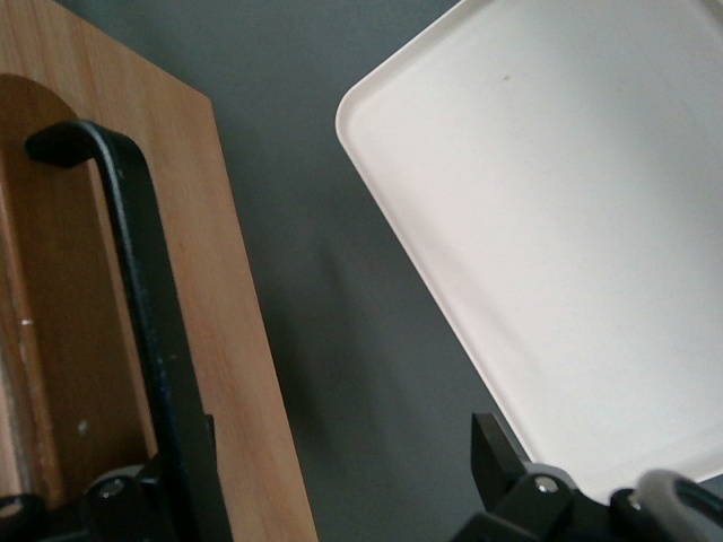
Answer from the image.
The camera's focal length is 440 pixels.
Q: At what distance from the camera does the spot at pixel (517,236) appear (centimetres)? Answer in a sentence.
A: Measured from the camera, the spot at pixel (517,236) is 33.5 centimetres away.
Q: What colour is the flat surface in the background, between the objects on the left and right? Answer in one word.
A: Grey
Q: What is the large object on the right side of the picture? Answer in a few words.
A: A white tray
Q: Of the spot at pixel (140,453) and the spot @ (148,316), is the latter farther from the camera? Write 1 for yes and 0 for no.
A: 0
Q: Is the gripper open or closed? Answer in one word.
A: Open
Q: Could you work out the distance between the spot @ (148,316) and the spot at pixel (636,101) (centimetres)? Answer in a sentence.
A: The spot at pixel (636,101) lies at a distance from the spot @ (148,316) of about 34.8 centimetres.
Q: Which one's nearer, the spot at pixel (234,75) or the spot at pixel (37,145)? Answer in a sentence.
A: Comparing how far the spot at pixel (234,75) and the spot at pixel (37,145) are from the camera, the nearer is the spot at pixel (37,145).
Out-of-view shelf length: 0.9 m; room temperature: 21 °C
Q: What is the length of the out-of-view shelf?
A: The out-of-view shelf is 0.9 m long.
